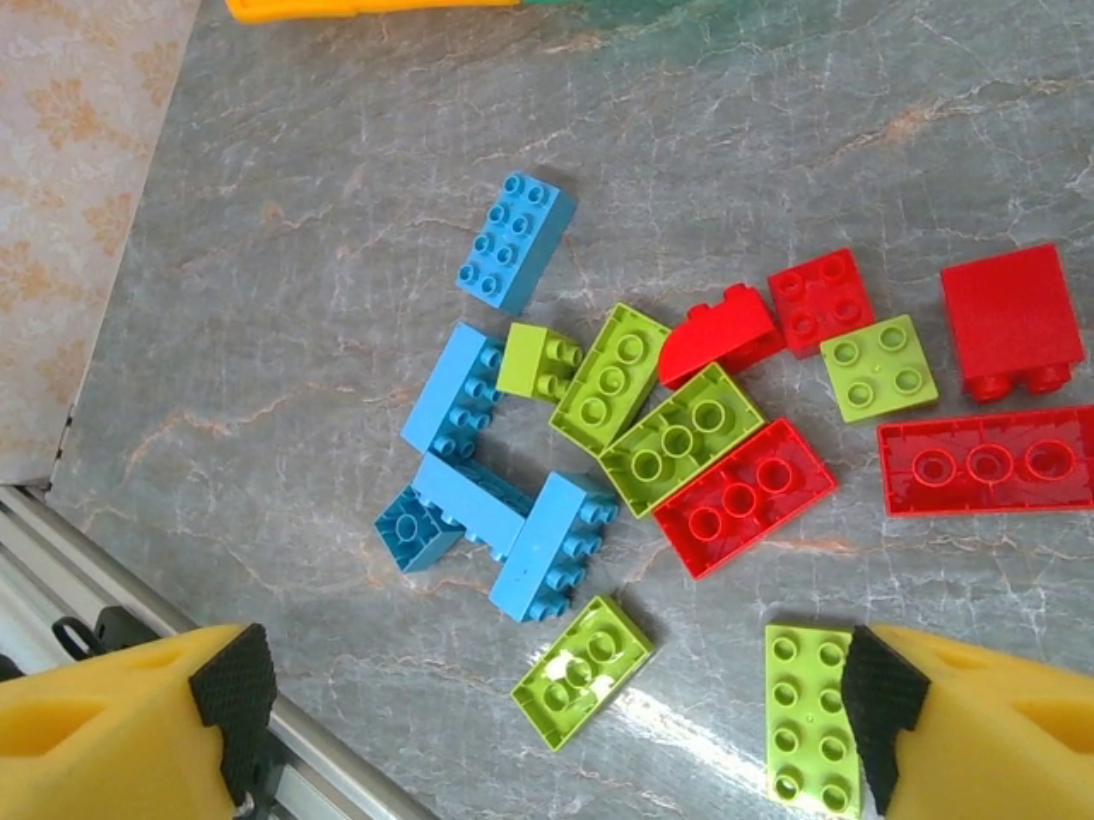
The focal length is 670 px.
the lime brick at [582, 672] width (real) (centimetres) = 3.3
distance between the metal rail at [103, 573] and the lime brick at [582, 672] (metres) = 0.388
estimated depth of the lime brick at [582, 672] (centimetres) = 28.9
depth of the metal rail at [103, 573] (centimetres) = 47.9
